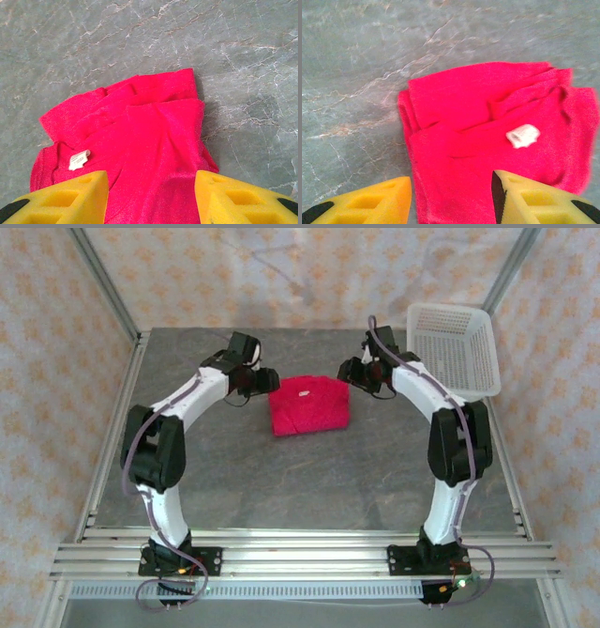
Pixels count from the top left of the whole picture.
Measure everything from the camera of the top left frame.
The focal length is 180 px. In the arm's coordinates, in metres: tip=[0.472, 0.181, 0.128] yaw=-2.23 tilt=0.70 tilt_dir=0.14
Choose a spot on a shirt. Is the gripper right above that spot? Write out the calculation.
Shirt: at (144, 140)
Where the gripper would land: (191, 155)
Offset right in the image ≈ -0.042 m
Offset up in the image ≈ 0.009 m
Image right, in the arm's axes = (cos(yaw), sin(yaw)) = (cos(-2.23), sin(-2.23)) = (-0.612, -0.790)
Image up, in the arm's axes = (-sin(yaw), cos(yaw)) = (0.790, -0.612)
Move = offset right × image right + offset up × image up = -0.042 × (-0.612, -0.790) + 0.009 × (0.790, -0.612) = (0.033, 0.028) m
Goal = tip + move = (0.472, 0.181) + (0.033, 0.028) = (0.505, 0.209) m
Distance to move = √(0.033² + 0.028²) = 0.043 m
Lined up (within 0.02 m)? 0.043 ≥ 0.02, so no
